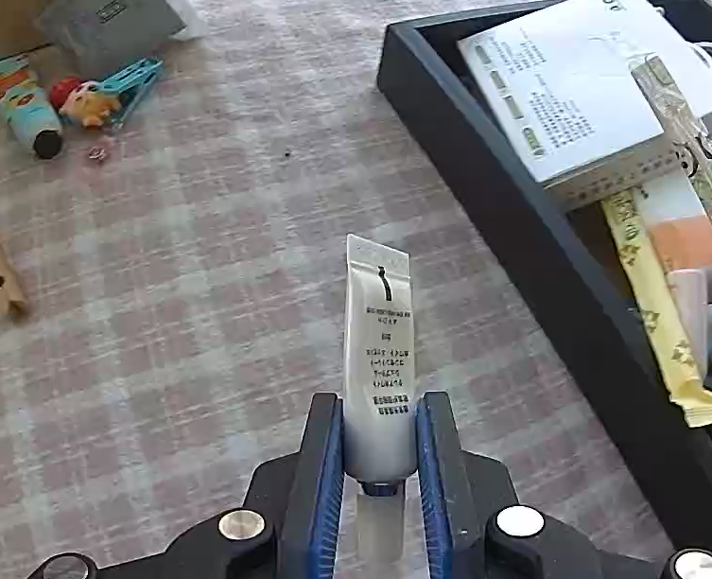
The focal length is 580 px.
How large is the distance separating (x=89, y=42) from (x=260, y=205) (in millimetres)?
151

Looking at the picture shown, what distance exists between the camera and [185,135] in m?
0.30

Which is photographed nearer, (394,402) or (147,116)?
(394,402)

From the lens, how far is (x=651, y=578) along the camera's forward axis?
2.66 inches

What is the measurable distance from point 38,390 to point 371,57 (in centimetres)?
27.5

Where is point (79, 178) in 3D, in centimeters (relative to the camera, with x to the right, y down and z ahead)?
(-14.9, -5.8, 28.4)

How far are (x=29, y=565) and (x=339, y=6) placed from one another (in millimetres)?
383

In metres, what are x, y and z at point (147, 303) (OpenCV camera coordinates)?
(-0.097, 0.007, 0.258)

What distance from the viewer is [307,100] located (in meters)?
0.33

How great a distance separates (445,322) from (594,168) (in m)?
0.10

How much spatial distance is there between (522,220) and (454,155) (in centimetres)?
5.6

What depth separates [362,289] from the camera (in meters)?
0.13

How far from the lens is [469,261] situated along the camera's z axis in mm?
290

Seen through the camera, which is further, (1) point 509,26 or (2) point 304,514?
(1) point 509,26

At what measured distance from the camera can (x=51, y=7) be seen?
29.5 cm

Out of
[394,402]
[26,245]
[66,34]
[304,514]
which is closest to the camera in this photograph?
[304,514]

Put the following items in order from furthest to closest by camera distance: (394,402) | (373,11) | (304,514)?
1. (373,11)
2. (394,402)
3. (304,514)

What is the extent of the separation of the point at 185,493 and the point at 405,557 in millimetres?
93

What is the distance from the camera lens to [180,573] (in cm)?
6.7

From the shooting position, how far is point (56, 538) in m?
0.20

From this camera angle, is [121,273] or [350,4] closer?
[121,273]

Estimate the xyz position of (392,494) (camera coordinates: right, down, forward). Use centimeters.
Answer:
(0.8, 4.5, 12.1)

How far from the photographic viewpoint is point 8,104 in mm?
283
